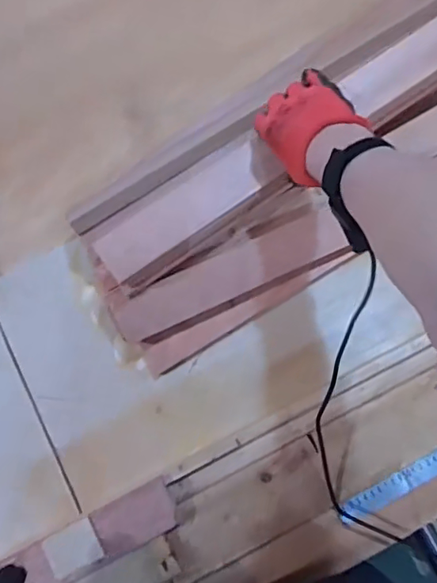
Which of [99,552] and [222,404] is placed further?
[222,404]

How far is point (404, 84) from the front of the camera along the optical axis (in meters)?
0.64

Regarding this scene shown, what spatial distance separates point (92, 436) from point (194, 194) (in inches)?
13.12

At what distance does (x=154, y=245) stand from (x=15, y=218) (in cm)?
25.6

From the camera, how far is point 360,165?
0.45 m

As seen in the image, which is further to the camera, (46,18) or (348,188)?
(46,18)

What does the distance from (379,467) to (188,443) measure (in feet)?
0.79

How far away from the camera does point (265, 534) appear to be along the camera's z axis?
0.62m

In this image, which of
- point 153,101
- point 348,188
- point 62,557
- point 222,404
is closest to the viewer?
point 348,188

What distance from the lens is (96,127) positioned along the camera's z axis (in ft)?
2.52

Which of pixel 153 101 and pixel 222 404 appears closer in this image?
pixel 222 404

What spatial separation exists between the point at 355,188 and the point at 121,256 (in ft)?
0.87

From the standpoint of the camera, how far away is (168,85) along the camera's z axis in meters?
0.78

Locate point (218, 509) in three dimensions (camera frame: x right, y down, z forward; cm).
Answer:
(0.1, 25.8, 62.9)

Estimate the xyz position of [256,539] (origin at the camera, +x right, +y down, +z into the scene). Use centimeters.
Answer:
(4.4, 28.9, 62.1)

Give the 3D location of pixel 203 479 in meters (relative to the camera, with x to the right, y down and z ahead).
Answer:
(-0.019, 0.227, 0.643)

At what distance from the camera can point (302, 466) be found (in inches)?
25.00

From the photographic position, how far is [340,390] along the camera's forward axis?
25.78 inches

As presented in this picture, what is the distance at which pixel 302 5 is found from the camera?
0.79m

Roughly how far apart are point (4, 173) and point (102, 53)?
0.23 metres

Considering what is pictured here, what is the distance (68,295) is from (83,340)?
66 mm

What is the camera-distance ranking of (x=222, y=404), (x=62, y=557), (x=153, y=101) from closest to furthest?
1. (x=62, y=557)
2. (x=222, y=404)
3. (x=153, y=101)

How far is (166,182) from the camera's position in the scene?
646 millimetres
